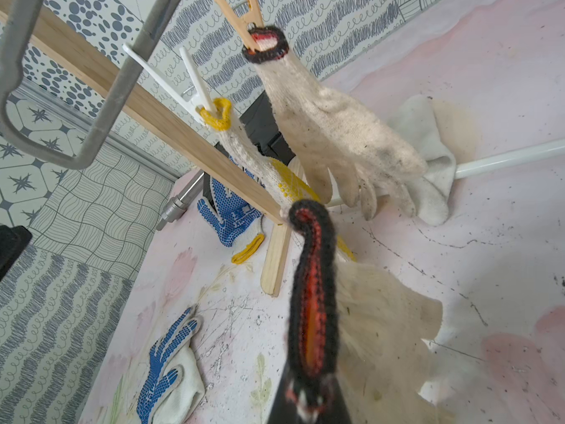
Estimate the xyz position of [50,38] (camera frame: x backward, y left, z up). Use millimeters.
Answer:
(-235, 184, 129)

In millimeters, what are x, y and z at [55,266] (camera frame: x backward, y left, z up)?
(-724, 543, -122)

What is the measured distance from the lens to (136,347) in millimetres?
616

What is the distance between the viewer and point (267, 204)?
40.5 cm

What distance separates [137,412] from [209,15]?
0.66 meters

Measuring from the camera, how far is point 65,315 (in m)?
0.71

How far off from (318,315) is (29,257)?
2.816ft

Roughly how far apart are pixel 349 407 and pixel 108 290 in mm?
853

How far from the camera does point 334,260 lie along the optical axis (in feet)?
0.28

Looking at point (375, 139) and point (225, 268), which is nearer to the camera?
point (375, 139)

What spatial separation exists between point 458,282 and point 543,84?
0.20 meters

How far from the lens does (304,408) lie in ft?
0.22

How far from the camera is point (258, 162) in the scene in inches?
8.58

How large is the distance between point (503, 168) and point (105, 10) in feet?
2.37

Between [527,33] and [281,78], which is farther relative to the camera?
[527,33]

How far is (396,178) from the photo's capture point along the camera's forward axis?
0.25 m

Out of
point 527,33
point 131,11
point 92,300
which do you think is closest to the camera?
point 527,33

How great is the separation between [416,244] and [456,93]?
18.6 cm

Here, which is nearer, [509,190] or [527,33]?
[509,190]

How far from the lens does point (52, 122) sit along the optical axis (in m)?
0.79

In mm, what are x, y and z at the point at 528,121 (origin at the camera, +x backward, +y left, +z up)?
(-247, -235, 80)

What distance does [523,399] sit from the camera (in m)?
0.18

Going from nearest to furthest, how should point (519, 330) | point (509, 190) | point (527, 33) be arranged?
point (519, 330), point (509, 190), point (527, 33)
